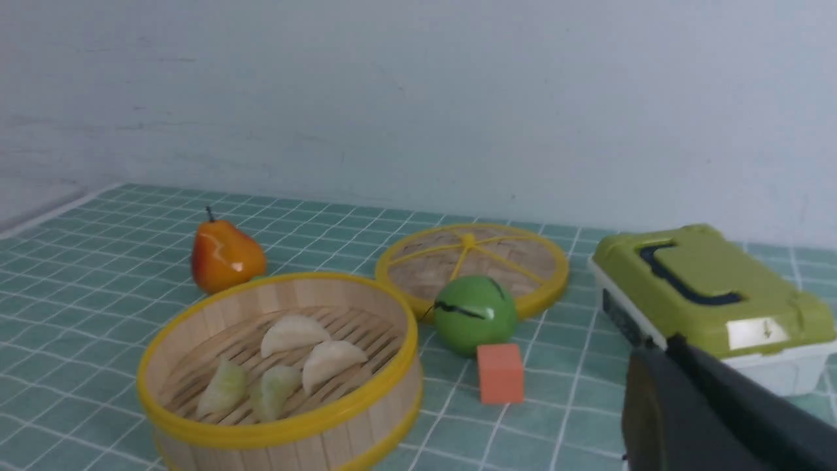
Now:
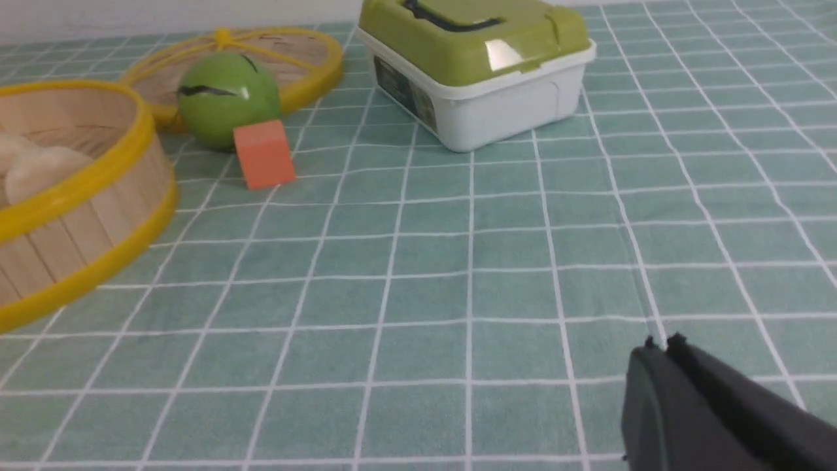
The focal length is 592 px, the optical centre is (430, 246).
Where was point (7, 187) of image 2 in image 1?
[304, 370]
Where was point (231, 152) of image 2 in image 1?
[469, 359]
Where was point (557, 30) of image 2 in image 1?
[802, 318]
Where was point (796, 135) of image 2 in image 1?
out of view
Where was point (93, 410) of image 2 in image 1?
out of view
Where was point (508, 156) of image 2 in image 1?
hidden
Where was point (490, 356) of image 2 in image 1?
out of view
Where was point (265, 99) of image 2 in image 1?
[506, 322]
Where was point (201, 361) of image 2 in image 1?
out of view
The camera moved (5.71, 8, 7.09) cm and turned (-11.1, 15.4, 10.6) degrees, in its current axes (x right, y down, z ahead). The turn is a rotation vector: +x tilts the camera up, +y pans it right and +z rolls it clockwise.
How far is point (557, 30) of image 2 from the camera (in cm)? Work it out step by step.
Match in image 1: (802, 318)
Lens distortion: small
Without the rotation = (802, 318) rotated by (11.1, -15.4, -10.6) degrees = (606, 153)
Shift in y = 153 - 30 = 123 px
Pixels from centre = 153 - 246 = -93 px
Depth = (focal length * move down - pixels from centre * move ahead) / shift = (592 * 8 - (-93) * 7.09) / 123 = (4736 - (-659.37)) / 123 = 5395.37 / 123 = 43.9 cm
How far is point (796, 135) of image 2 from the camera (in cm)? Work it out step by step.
Match in image 1: out of view, so can't triangulate
Depth ≈ 44.3 cm
